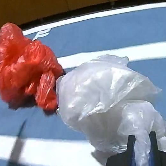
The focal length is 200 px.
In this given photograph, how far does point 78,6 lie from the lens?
5.481 ft

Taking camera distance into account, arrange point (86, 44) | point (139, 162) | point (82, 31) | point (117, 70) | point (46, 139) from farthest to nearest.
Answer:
point (82, 31), point (86, 44), point (46, 139), point (117, 70), point (139, 162)

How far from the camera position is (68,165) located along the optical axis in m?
0.160

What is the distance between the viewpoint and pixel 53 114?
0.211 metres

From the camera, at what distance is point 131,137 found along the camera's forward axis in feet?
0.329

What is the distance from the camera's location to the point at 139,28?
267 mm

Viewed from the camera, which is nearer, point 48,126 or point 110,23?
point 48,126

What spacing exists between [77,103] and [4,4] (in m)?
2.116

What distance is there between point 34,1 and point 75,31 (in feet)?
5.412

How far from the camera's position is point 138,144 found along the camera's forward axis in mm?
98

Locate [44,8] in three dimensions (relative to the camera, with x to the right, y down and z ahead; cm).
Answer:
(-40.6, -70.5, 177.3)

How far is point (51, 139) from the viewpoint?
7.39 inches

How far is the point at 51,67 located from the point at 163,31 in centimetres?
15.4

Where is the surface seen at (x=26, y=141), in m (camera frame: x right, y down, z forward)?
(-0.065, 0.061, 0.200)

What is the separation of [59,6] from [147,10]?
1575mm

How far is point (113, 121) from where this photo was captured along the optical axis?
11.3 cm

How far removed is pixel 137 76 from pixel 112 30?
19.2cm

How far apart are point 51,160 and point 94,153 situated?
0.142 feet

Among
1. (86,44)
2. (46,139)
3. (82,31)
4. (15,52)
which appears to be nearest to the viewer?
(46,139)

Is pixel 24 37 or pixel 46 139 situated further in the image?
pixel 24 37

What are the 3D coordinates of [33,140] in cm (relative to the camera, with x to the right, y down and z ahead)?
(-5.5, 5.8, 19.7)

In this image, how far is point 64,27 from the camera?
0.366 meters

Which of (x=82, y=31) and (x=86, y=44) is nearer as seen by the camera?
(x=86, y=44)
